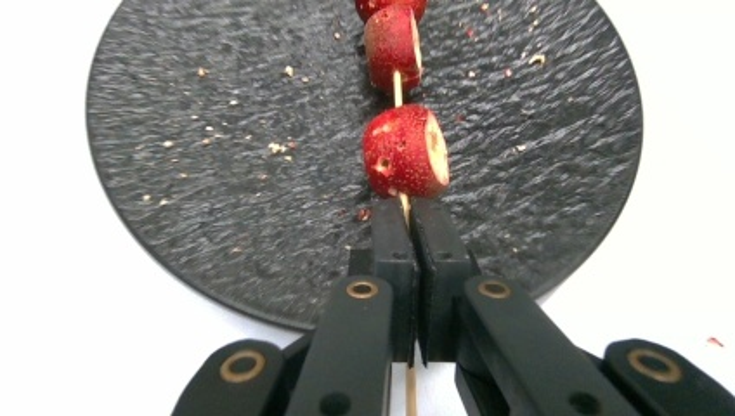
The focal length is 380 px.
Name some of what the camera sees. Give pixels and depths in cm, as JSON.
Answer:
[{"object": "dark plate", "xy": [198, 174], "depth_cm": 12.9}, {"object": "skewer", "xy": [399, 85], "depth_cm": 13.4}]

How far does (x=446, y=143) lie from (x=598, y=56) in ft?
0.250

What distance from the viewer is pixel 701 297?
0.453ft

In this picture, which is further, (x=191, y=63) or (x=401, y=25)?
(x=191, y=63)

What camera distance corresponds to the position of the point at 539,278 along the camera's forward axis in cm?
11.7

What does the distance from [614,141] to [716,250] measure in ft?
0.200

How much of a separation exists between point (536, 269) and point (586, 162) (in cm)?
4.9

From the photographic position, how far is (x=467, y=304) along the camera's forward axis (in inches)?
2.71

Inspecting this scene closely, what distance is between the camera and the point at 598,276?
14.0 centimetres

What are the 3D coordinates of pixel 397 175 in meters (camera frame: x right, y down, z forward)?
(0.008, -0.009, 0.102)

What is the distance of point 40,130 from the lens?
15.2cm

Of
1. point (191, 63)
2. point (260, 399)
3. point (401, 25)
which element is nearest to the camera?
point (260, 399)

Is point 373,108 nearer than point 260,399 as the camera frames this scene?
No

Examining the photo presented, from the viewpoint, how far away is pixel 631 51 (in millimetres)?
185

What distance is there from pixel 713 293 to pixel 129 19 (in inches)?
9.70

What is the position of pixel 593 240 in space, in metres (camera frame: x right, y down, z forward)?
(0.073, 0.010, 0.121)

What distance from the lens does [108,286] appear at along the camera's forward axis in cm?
12.9

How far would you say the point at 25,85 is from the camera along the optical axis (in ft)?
0.527
